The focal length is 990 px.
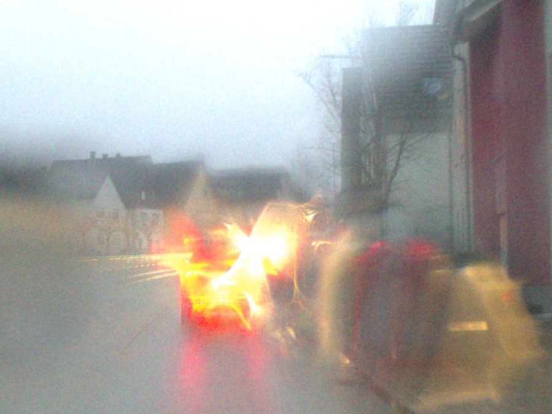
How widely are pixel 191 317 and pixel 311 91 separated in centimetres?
508

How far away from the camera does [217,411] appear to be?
9619 millimetres

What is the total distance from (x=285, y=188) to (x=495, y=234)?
20.3m

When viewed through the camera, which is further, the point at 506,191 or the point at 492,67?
the point at 492,67

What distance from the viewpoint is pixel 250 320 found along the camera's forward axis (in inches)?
782

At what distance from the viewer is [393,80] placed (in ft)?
59.9

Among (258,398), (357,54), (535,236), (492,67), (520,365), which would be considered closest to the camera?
(258,398)

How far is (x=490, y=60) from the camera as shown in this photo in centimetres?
2451

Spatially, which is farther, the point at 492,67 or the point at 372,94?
the point at 492,67

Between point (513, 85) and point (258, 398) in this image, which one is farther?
point (513, 85)

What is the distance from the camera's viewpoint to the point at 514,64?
21995 mm

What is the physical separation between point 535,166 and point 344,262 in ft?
15.5

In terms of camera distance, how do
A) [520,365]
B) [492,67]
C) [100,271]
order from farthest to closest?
1. [100,271]
2. [492,67]
3. [520,365]

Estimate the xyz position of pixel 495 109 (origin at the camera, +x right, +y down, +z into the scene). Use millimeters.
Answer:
(5280, -2239, 24409)

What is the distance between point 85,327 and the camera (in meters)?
19.3

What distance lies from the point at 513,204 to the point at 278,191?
23.1 m

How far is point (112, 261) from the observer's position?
4458 cm

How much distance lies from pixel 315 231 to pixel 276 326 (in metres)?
24.8

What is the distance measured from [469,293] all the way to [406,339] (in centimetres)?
97

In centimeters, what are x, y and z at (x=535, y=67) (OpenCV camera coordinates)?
(560, -286, 2195)

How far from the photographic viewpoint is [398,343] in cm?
1279

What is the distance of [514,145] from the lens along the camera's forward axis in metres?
21.9

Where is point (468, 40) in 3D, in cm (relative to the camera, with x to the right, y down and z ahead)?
(460, -379, 2423)
